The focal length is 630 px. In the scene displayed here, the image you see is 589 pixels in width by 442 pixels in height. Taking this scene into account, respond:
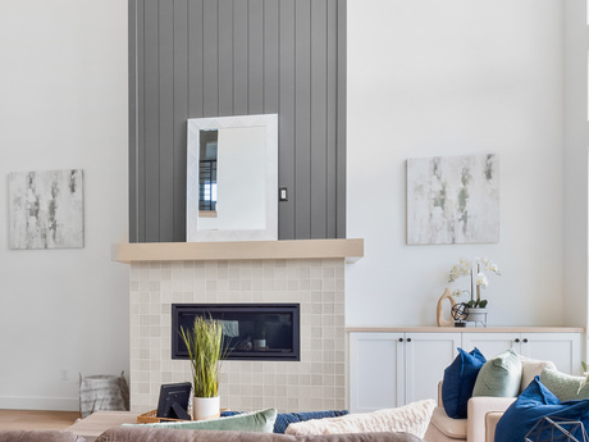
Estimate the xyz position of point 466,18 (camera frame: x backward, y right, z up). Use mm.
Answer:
(-5809, 1383, 1631)

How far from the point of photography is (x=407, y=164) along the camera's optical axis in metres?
5.65

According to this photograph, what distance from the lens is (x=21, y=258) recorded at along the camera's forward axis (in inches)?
226

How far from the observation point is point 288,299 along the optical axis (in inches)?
198

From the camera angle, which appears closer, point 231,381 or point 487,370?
point 487,370

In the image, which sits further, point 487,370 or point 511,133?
point 511,133

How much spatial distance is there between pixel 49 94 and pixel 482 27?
3.84 meters

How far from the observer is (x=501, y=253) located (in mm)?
5555

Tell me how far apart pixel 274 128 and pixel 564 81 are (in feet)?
7.95

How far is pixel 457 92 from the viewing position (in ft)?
18.8

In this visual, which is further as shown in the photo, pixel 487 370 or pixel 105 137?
pixel 105 137

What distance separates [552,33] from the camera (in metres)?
5.79

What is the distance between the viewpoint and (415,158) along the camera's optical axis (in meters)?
5.67

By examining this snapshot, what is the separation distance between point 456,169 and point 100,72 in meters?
3.28

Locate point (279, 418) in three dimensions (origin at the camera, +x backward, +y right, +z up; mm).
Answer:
(-2197, -54, -710)

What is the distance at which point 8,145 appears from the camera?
586 cm

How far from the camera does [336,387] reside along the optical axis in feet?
16.2

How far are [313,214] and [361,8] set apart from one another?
1.91 meters

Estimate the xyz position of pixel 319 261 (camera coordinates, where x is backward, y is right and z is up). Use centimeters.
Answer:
(-508, 18, -34)

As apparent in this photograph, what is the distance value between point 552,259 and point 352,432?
4420mm

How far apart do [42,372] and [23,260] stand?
108 cm
